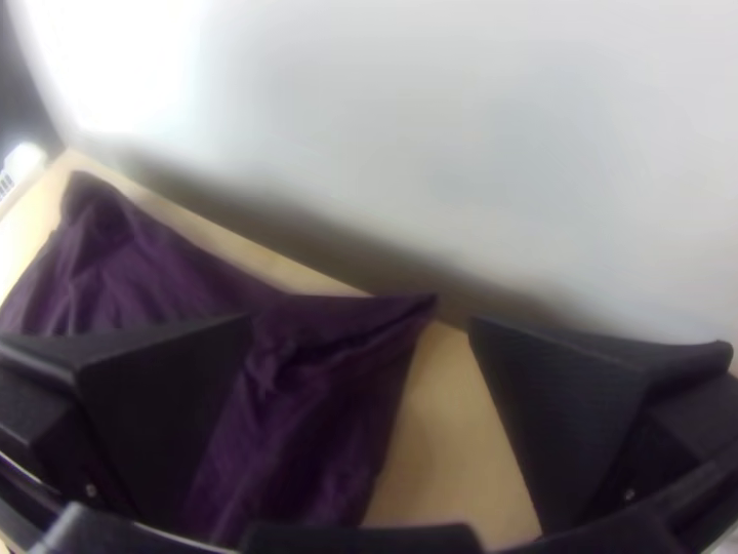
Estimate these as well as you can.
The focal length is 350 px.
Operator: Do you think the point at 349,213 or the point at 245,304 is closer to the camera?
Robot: the point at 245,304
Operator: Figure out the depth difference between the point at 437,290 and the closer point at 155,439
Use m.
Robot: ~0.415 metres
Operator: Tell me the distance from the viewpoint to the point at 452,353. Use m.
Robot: ~0.303 metres
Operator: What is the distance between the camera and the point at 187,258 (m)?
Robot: ~0.342 metres
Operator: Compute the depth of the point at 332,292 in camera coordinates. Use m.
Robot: ~0.337 metres
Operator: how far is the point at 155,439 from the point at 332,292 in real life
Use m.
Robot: ~0.279 metres
